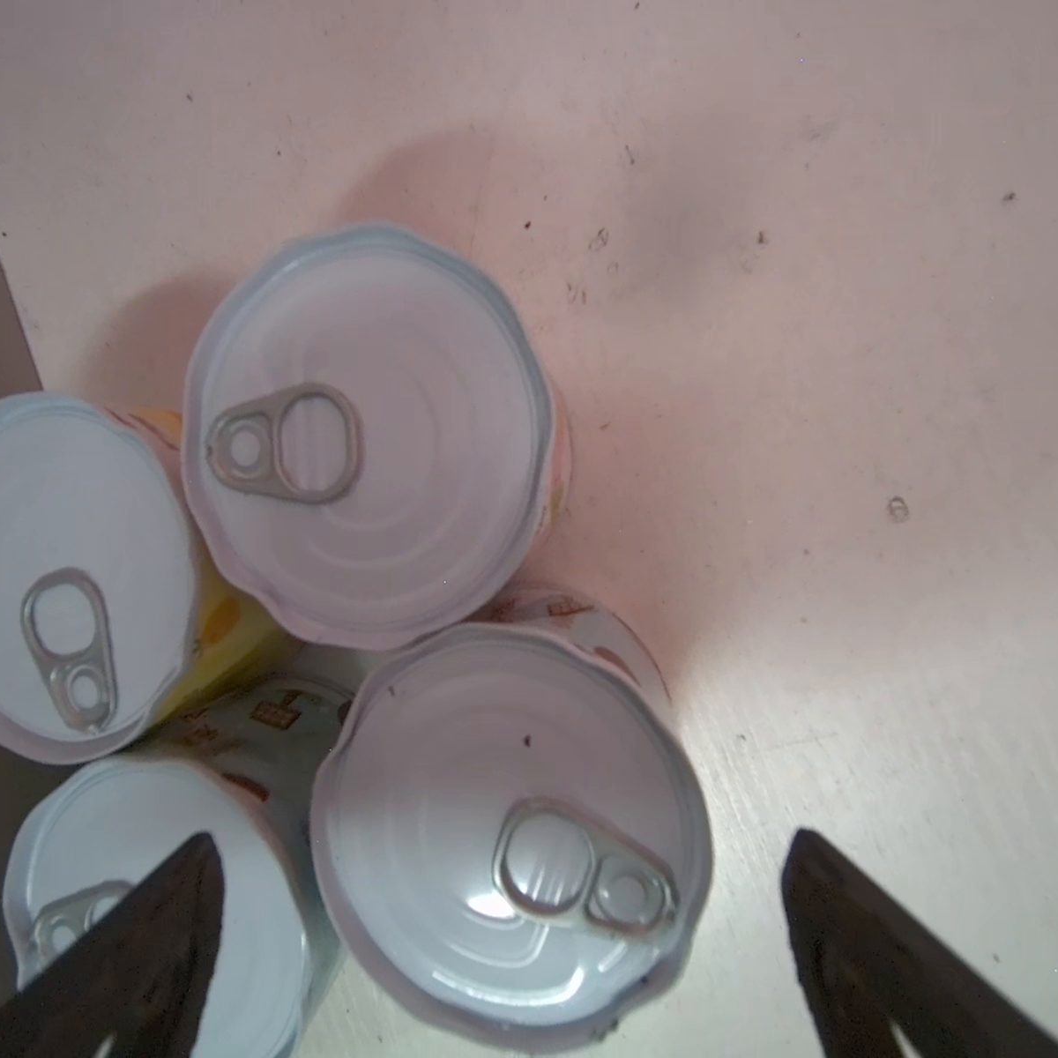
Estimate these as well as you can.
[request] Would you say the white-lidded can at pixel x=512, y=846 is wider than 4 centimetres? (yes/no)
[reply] yes
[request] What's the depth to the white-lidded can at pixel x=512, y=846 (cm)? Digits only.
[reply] 11.0
